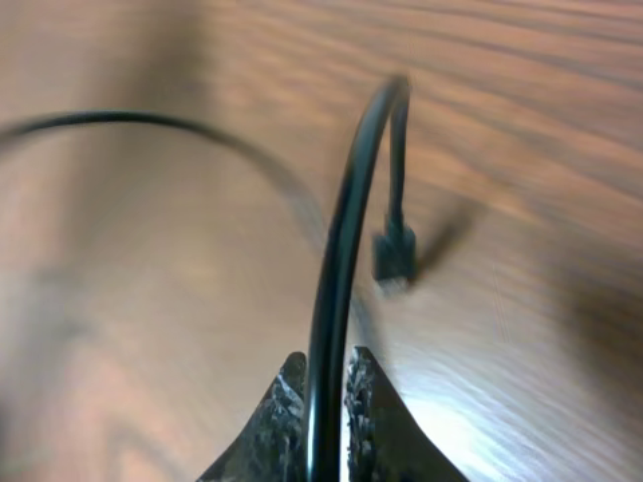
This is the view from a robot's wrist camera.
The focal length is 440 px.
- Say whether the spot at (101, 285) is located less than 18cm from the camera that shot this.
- no
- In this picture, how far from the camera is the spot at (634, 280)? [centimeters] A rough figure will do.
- Approximately 13cm.
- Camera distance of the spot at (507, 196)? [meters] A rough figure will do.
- Its depth is about 0.16m.
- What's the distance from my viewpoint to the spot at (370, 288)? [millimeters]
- The depth is 188mm.
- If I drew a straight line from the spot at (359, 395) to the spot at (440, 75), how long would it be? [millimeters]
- Best guess: 162mm.
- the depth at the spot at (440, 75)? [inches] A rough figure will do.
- 8in from the camera.
